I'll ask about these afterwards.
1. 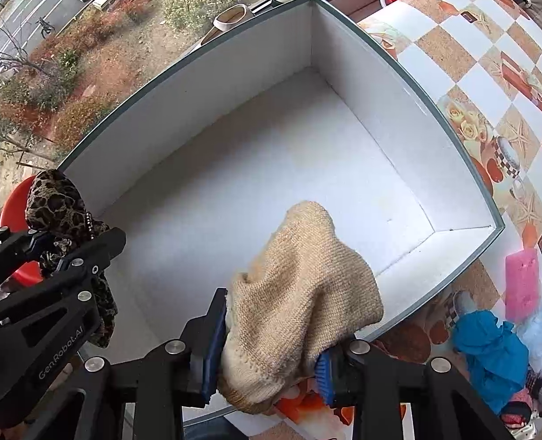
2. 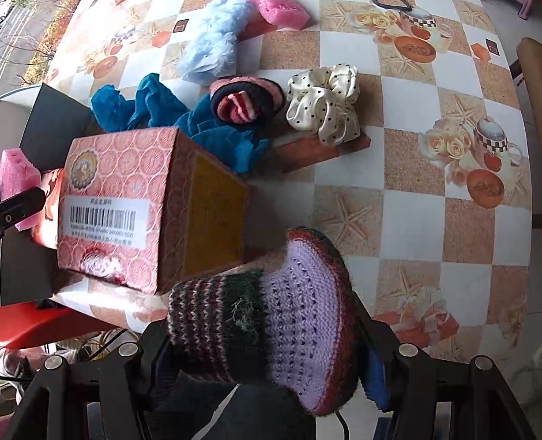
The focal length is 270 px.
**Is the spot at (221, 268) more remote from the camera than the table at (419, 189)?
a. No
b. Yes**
a

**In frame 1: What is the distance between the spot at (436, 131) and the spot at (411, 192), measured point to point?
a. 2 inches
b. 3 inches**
b

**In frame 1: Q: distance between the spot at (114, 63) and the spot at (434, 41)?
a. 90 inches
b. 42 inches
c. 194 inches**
a

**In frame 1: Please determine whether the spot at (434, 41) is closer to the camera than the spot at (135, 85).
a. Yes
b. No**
a

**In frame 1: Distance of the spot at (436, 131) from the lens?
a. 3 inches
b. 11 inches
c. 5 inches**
c

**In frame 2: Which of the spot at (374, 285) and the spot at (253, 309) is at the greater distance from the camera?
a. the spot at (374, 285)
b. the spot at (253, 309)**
a

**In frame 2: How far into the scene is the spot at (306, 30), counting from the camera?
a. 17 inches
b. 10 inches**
b

